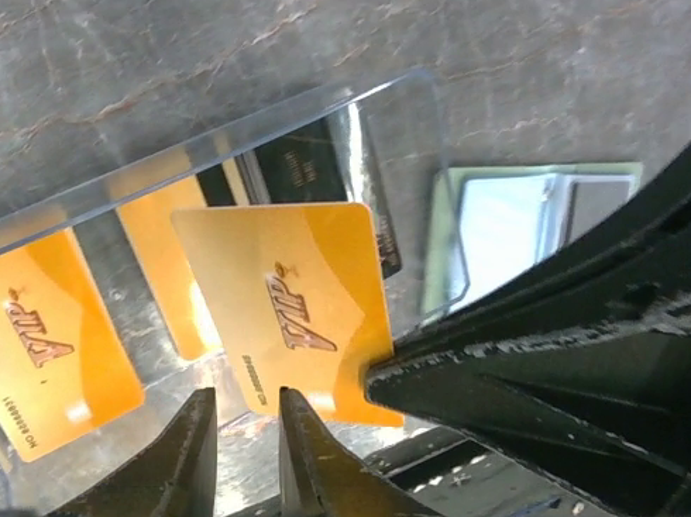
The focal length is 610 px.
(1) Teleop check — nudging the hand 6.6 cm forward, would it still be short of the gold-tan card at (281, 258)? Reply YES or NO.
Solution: NO
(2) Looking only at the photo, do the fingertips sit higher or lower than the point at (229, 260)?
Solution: lower
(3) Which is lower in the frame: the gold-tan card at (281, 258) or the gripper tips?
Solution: the gripper tips
